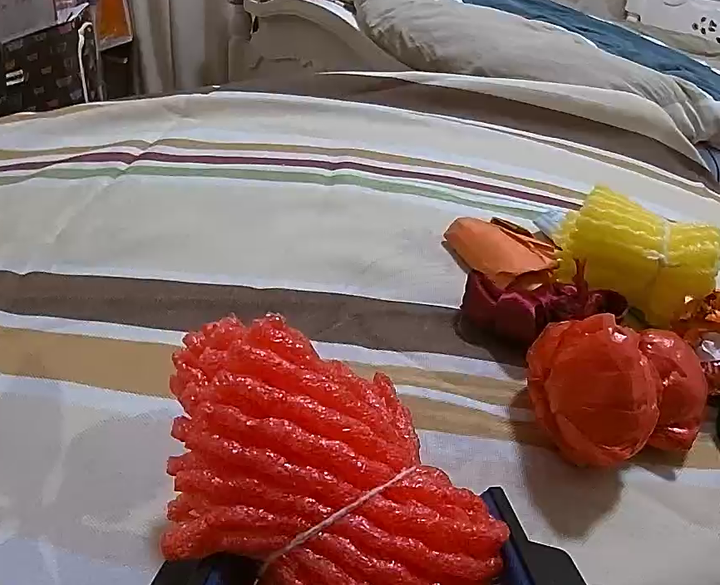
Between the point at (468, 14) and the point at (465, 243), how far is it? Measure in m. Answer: 0.576m
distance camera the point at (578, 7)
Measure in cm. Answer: 229.4cm
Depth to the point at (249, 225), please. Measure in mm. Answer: 240mm
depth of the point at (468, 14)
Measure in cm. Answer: 64.5cm
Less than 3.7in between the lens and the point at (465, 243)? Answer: no
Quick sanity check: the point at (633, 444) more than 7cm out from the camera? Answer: yes
